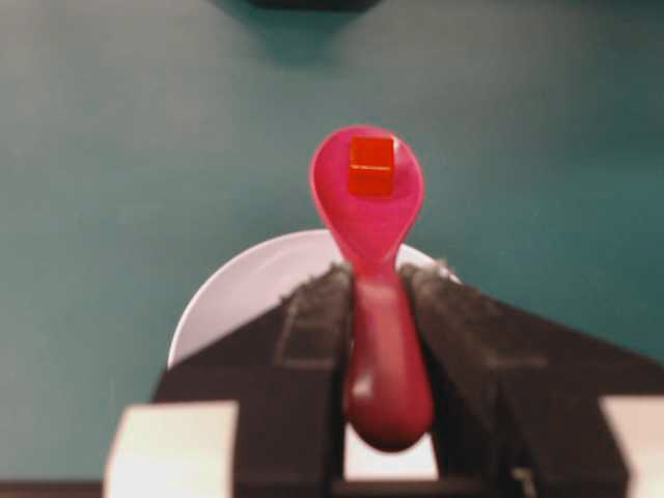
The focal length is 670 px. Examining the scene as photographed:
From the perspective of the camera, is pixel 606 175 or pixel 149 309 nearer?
pixel 149 309

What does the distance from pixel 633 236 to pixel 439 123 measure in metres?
0.156

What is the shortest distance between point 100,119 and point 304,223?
16.7 centimetres

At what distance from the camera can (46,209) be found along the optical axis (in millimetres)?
421

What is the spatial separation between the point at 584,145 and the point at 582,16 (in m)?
0.166

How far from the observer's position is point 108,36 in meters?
0.523

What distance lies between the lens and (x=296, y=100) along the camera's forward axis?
50.0 centimetres

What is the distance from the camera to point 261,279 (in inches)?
13.75

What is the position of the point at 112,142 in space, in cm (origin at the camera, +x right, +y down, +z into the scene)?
(-14.7, -7.9, 45.9)

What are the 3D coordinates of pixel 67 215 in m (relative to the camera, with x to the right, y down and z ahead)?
(-0.162, -0.027, 0.420)

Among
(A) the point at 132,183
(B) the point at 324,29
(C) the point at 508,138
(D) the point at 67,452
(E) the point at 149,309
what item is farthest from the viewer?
(B) the point at 324,29

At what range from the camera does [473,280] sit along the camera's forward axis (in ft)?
1.370

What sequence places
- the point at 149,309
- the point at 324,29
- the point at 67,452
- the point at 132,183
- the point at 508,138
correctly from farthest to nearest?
the point at 324,29, the point at 508,138, the point at 132,183, the point at 149,309, the point at 67,452

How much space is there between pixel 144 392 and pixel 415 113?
282mm

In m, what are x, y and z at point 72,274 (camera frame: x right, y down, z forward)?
(-0.150, 0.009, 0.396)

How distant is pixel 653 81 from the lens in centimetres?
55.0

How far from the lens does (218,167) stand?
0.454 meters

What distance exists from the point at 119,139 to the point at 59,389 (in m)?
0.185

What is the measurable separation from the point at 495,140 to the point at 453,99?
0.050 m

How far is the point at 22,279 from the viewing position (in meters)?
0.390

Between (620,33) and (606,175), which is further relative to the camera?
(620,33)

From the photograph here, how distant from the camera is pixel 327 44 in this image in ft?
1.775
